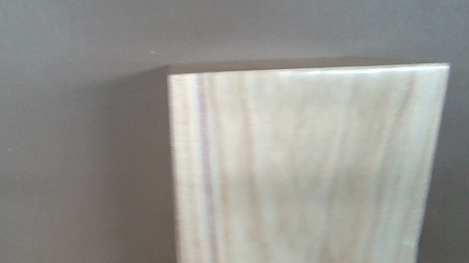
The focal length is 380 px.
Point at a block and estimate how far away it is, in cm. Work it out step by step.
Location: (302, 160)
Opposite edges: (176, 219), (423, 208)
Size in pixels = √((423 - 176)² + (219 - 208)²) = 247 px
True size ≈ 25.7 cm
Depth = focal length · true size / size in pixels = 380 · 25.7 / 247 = 39.5 cm
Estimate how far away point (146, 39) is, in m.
0.53
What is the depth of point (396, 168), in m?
0.38
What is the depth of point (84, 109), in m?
0.56
